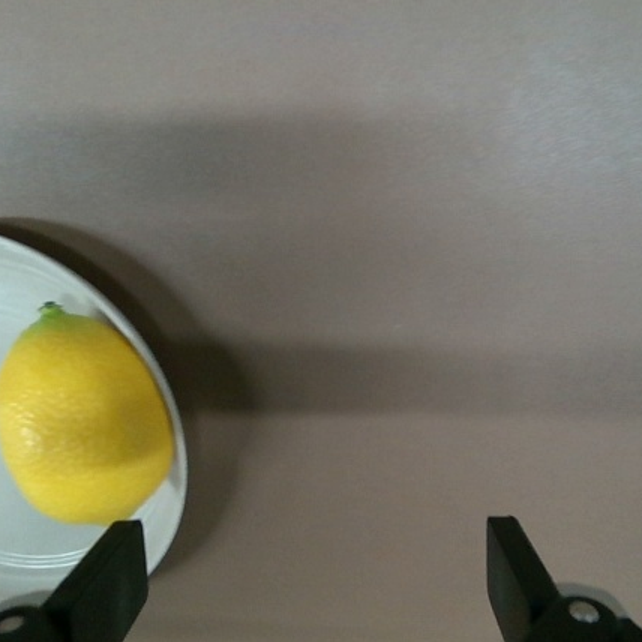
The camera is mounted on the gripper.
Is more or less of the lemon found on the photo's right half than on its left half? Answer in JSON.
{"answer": "less"}
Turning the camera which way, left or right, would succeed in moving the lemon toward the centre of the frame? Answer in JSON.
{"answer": "left"}
